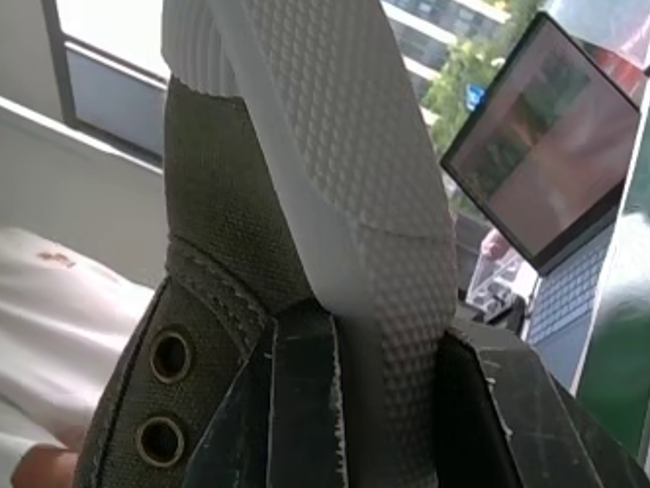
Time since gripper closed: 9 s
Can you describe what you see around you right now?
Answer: My dark gripper fingers are holding a shoe with a pale textured sole and a dark olive upper. Behind it, an open laptop is tilted on the right, and buildings and greenery show in the background. On the left there is white fabric and a pale wall.
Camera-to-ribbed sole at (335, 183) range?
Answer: 9 cm.
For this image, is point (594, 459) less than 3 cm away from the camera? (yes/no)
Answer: No.
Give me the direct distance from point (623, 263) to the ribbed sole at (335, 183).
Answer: 40 cm.
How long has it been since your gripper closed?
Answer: My gripper closed 9 seconds ago.
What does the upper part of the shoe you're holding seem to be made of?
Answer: Woven fabric, like canvas
